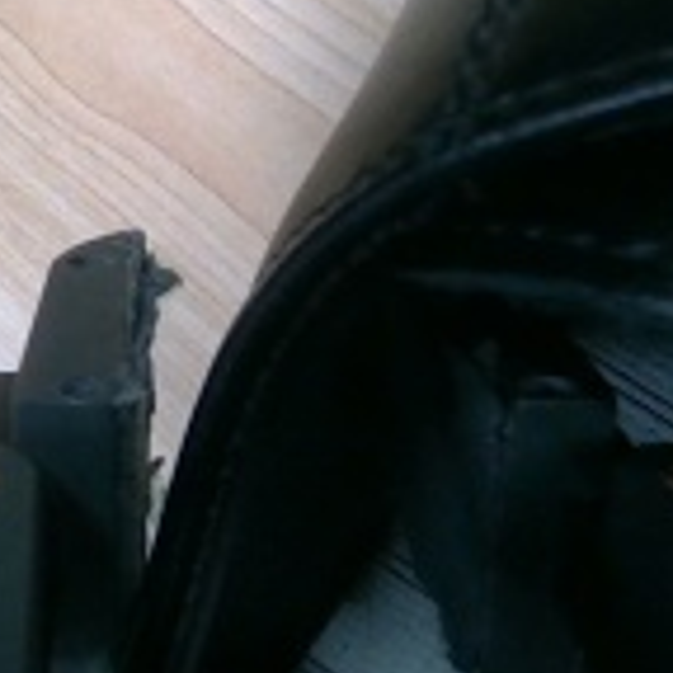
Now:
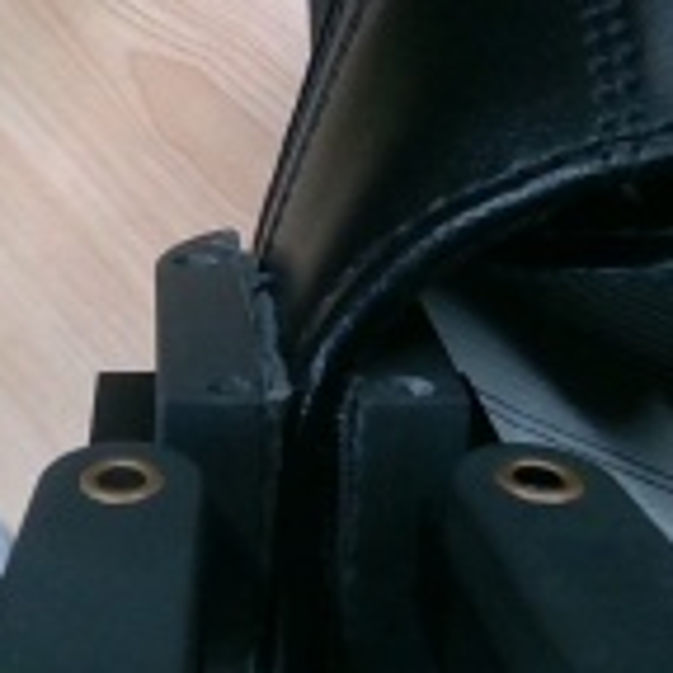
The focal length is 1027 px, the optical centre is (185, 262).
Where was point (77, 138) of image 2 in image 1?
out of view
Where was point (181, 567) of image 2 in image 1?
on the gripper
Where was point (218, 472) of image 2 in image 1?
on the gripper
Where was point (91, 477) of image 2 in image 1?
on the gripper
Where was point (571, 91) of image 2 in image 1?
moved
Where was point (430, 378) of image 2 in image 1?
on the gripper
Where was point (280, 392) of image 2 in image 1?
on the gripper
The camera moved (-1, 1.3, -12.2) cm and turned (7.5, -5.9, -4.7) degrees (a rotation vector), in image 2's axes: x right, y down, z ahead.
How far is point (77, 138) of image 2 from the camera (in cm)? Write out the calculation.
Match in image 1: out of view, so can't triangulate
Depth by eye ≈ 32.5 cm
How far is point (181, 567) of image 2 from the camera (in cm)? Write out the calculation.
Match in image 1: it moves with the camera, so can't triangulate
Depth by eye ≈ 6.5 cm
